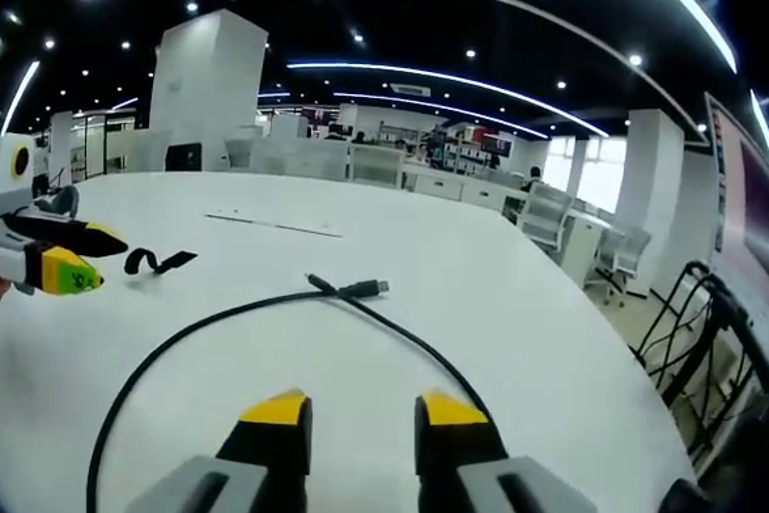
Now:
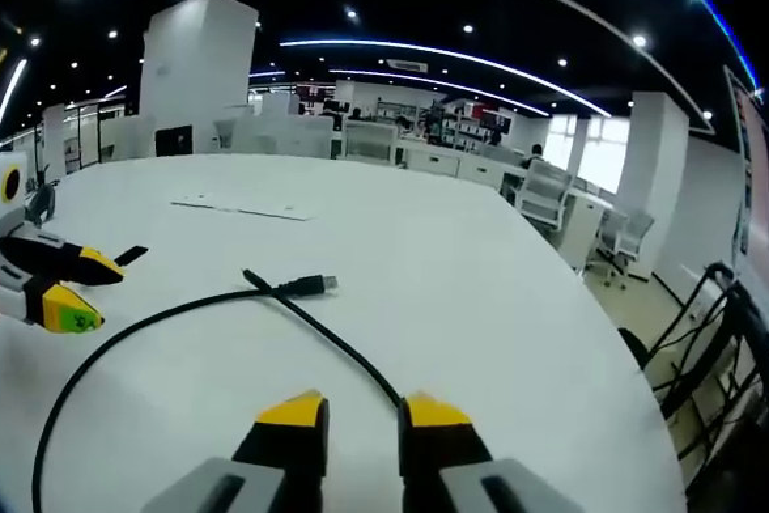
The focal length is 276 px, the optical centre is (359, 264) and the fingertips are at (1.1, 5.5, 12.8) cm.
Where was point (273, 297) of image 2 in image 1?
[338, 298]
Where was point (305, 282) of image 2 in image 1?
[362, 285]
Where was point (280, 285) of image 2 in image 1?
[341, 288]
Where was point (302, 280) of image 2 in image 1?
[360, 284]
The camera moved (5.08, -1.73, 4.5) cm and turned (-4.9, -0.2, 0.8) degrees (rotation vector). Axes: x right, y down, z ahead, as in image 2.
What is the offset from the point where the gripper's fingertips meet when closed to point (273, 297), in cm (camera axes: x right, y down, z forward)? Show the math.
Same point in image 1: (338, 298)
Lens distortion: small
With the camera's turn undone = (338, 298) rotated by (4.9, 0.2, -0.8) degrees = (339, 275)
Parallax in x = 339 − 273 = 66 px
Pixels from centre = 339 − 359 = -20 px
Depth = (focal length × move right − pixels from centre × move ahead) ÷ parallax = (276 × 5.08 − (-20) × 4.5) ÷ 66 = (1402.08 − (-90)) ÷ 66 = 1492.08 ÷ 66 = 22.6 cm
Right of the camera ≈ -7.3 cm
Down from the camera ≈ 2.9 cm
From the fingertips = (right, down, depth) − fingertips = (-7.3, 2.9, 22.6) − (1.1, 5.5, 12.8) = (-8.4, -2.6, 9.8) cm
Between the fingers? no
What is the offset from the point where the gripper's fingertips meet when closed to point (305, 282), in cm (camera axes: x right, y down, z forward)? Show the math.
Same point in image 1: (362, 285)
Lens distortion: small
With the camera's turn undone = (362, 285) rotated by (4.9, 0.2, -0.8) degrees = (363, 261)
Parallax in x = 363 − 305 = 58 px
Pixels from centre = 363 − 359 = 4 px
Depth = (focal length × move right − pixels from centre × move ahead) ÷ parallax = (276 × 5.08 − 4 × 4.5) ÷ 58 = (1402.08 − 18) ÷ 58 = 1384.08 ÷ 58 = 23.9 cm
Right of the camera = (x − centre x) × depth ÷ focal length = (305 − 359) × 23.9 ÷ 276 = -4.7 cm
Down from the camera = (y − centre y) × depth ÷ focal length = (282 − 264) × 23.9 ÷ 276 = 1.6 cm
From the fingertips = (right, down, depth) − fingertips = (-4.7, 1.6, 23.9) − (1.1, 5.5, 12.8) = (-5.8, -3.9, 11.1) cm
Between the fingers? no
